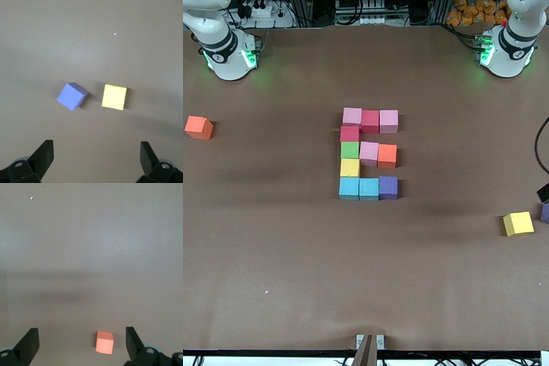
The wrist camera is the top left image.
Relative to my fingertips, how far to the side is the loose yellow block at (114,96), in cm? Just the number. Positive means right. 3.3
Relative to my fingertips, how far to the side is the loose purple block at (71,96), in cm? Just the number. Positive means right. -9.2
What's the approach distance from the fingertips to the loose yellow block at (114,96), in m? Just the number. 0.255
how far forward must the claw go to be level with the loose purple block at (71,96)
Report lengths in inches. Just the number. 10.7
